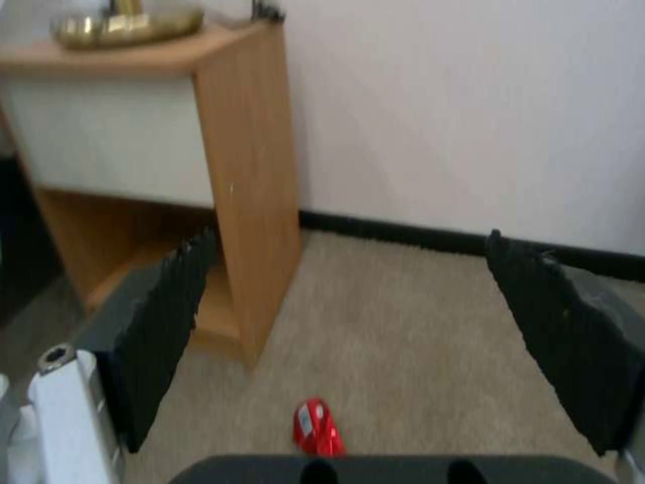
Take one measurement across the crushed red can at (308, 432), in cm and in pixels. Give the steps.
Actual size ~ 6.9 cm
Endpoints: (293, 439), (334, 423)
Size in pixels = sqrt((334 - 293)**2 + (439 - 423)**2) = 44 px
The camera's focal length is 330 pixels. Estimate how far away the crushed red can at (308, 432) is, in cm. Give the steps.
Depth = focal length * actual size / size in pixels = 330 * 6.9 / 44 = 51.8 cm
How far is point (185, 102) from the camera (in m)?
0.431
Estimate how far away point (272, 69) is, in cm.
61.4
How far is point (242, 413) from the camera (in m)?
0.587
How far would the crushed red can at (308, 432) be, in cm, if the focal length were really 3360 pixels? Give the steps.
Depth = focal length * actual size / size in pixels = 3360 * 6.9 / 44 = 526.9 cm
